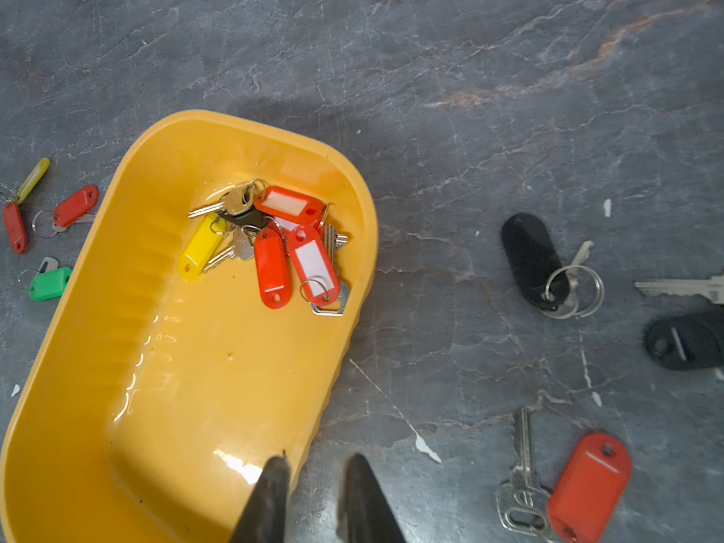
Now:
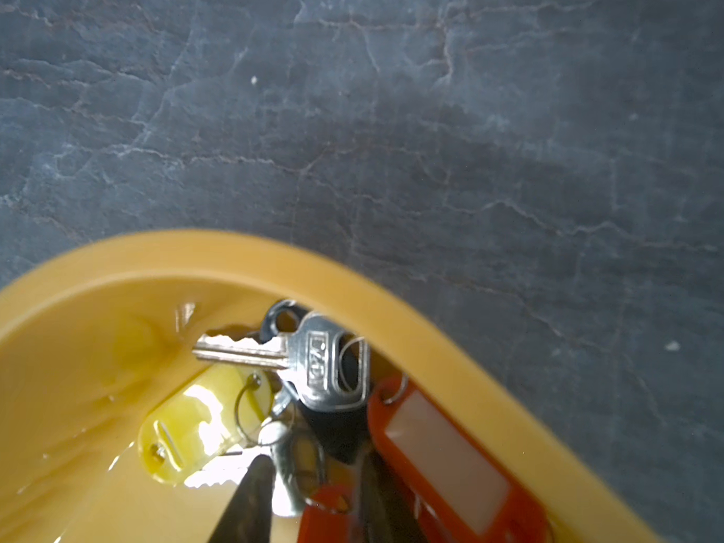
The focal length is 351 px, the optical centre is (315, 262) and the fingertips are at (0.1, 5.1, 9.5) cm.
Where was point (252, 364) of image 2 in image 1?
[211, 211]
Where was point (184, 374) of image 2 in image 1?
[189, 230]
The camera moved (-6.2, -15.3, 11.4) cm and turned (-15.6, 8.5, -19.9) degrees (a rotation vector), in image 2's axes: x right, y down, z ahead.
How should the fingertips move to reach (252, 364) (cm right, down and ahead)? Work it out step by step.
Match in image 1: (211, 211)
Lens distortion: small
With the camera's turn undone = (211, 211) rotated by (15.6, -8.5, 19.9) degrees = (184, 53)
Parallax in y = 53 - 364 = -311 px
Pixels from centre = 53 - 262 = -209 px
Depth = (focal length * move down - pixels from centre * move ahead) / parallax = (351 * (-15.3) - (-209) * 11.4) / (-311) = (-5370.3 - (-2382.6)) / (-311) = -2987.7 / (-311) = 9.6 cm
Right of the camera: about -1.7 cm
Down from the camera: about 2.6 cm
Offset = (right, down, depth) - fingertips = (-1.7, 2.6, 9.6) - (0.1, 5.1, 9.5) = (-1.8, -2.5, 0.1) cm
Is that point where the fingertips would close? no
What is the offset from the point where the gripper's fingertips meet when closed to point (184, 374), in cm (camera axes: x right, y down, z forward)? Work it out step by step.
Match in image 1: (189, 230)
Lens distortion: small
With the camera's turn undone = (189, 230) rotated by (15.6, -8.5, 19.9) degrees = (153, 65)
Parallax in y = 65 - 374 = -309 px
Pixels from centre = 65 - 262 = -197 px
Depth = (focal length * move down - pixels from centre * move ahead) / parallax = (351 * (-15.3) - (-197) * 11.4) / (-309) = (-5370.3 - (-2245.8)) / (-309) = -3124.5 / (-309) = 10.1 cm
Right of the camera: about -3.8 cm
Down from the camera: about 3.0 cm
Offset = (right, down, depth) - fingertips = (-3.8, 3.0, 10.1) - (0.1, 5.1, 9.5) = (-3.9, -2.1, 0.6) cm
Is that point where the fingertips would close? maybe
